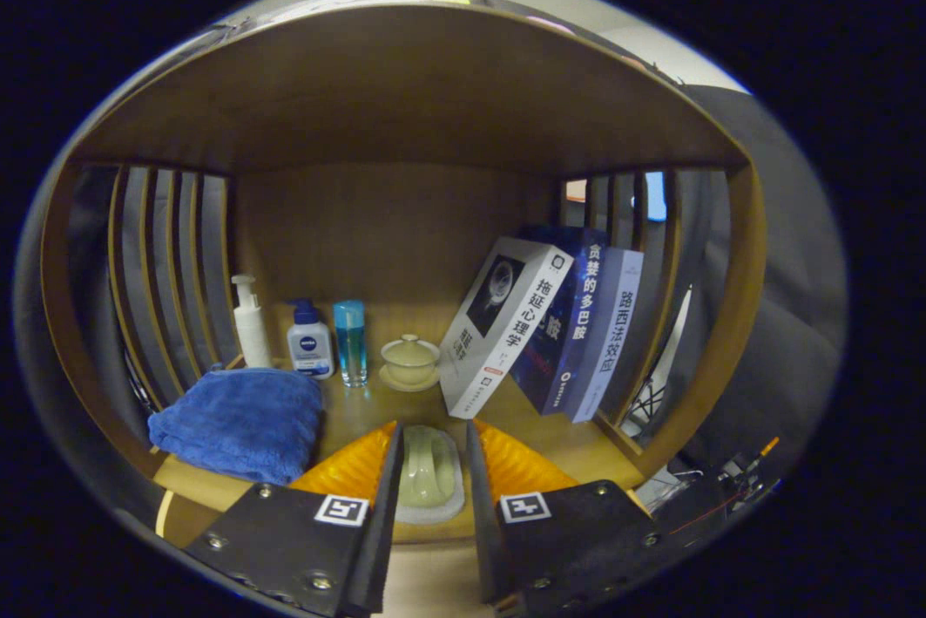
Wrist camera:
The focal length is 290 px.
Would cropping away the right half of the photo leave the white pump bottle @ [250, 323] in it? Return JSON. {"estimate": "yes"}
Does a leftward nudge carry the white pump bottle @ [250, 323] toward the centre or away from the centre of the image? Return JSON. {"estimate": "away from the centre"}
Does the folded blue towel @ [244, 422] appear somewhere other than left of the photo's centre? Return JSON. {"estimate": "no"}
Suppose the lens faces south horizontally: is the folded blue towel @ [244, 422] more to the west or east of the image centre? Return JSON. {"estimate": "east"}
